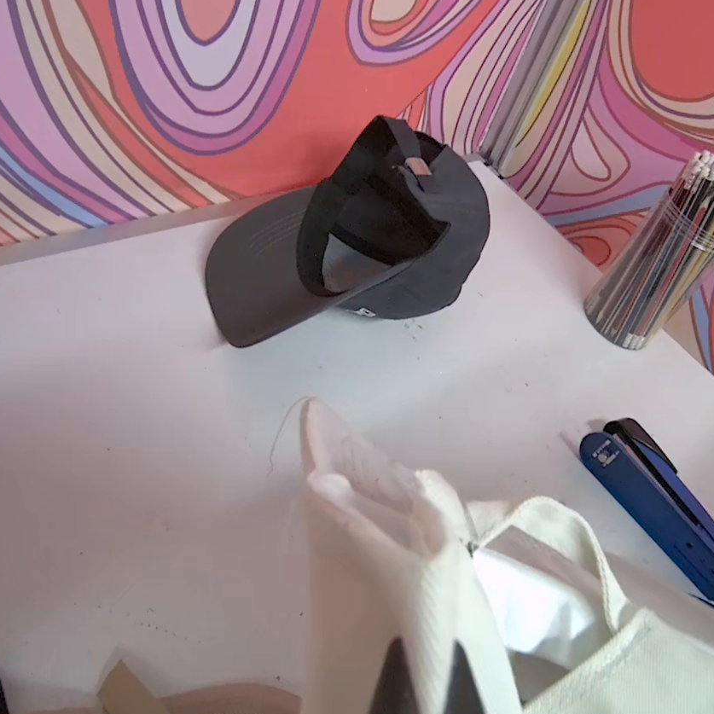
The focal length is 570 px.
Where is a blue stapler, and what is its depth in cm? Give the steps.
Pixel: (664, 506)
Edges: (642, 529), (687, 488)
Size in pixels = √((687 − 642)² + (529 − 488)²) = 61 px
Actual size ≈ 5.1 cm
Depth = focal length × actual size ÷ size in pixels = 570 × 5.1 ÷ 61 = 47.7 cm
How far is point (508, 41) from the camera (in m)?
0.732
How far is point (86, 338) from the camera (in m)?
0.411
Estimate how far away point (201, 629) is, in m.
0.321
